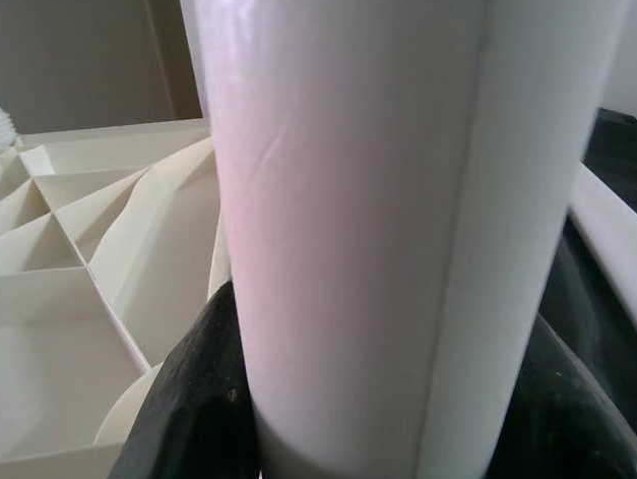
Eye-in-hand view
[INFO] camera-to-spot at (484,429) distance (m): 0.057
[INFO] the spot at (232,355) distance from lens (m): 0.062
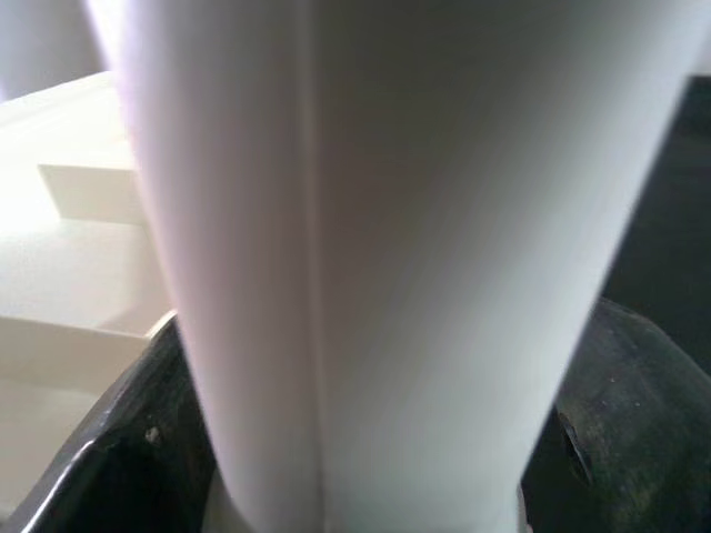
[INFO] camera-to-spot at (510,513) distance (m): 0.062
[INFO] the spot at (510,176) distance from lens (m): 0.044
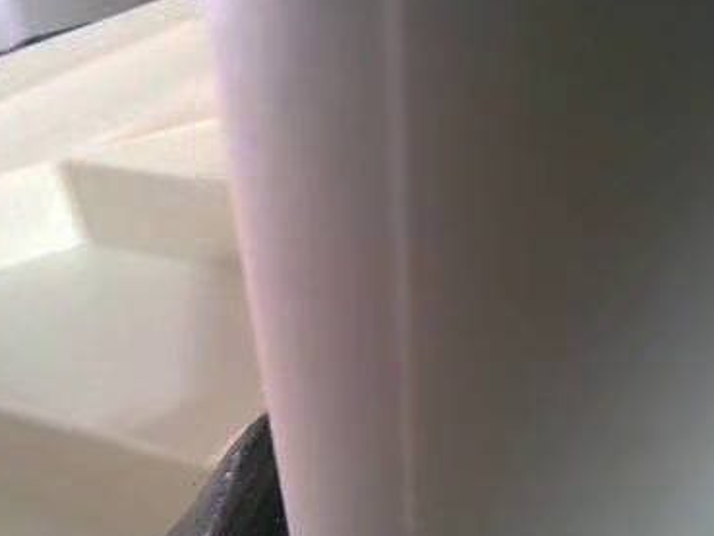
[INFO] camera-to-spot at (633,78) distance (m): 0.040
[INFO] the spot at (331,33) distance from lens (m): 0.047
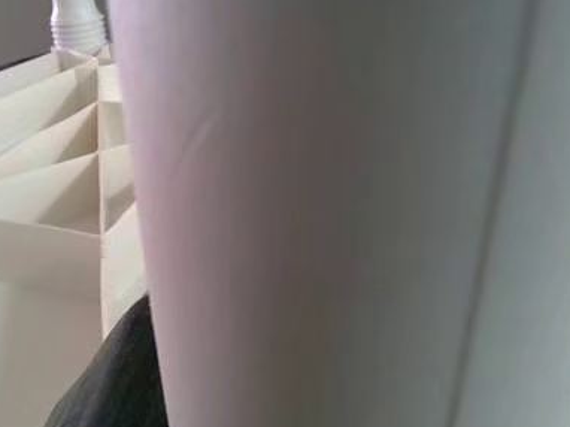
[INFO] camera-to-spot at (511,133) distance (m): 0.044
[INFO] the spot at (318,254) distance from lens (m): 0.049
